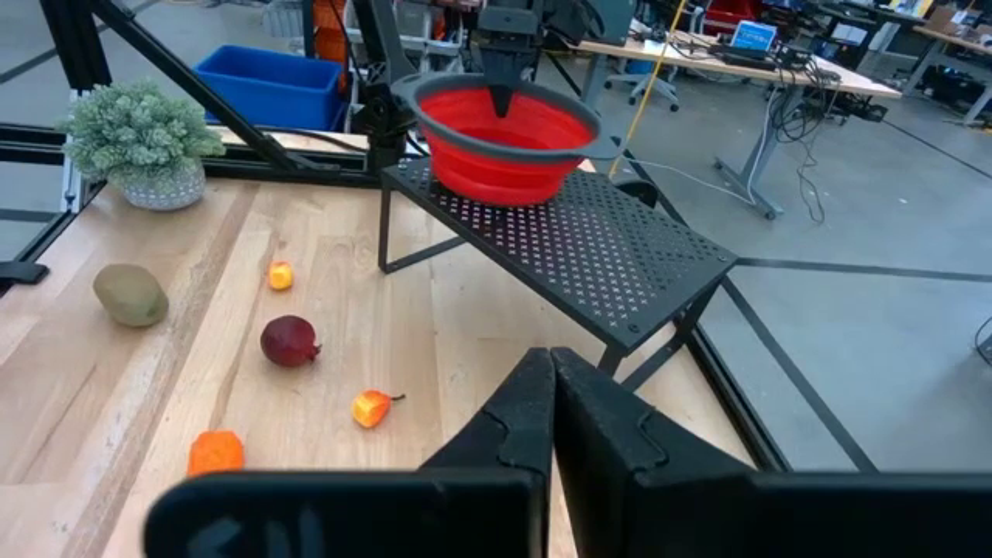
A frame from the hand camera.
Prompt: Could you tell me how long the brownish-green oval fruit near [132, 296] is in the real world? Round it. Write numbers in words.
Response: three inches

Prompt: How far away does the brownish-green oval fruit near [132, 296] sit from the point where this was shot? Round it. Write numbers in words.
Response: eighteen inches

